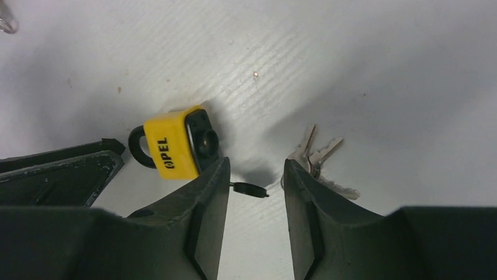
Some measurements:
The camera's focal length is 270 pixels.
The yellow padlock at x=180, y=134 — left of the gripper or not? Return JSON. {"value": true}
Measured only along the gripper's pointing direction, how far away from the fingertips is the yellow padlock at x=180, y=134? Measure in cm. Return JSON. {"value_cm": 2.4}
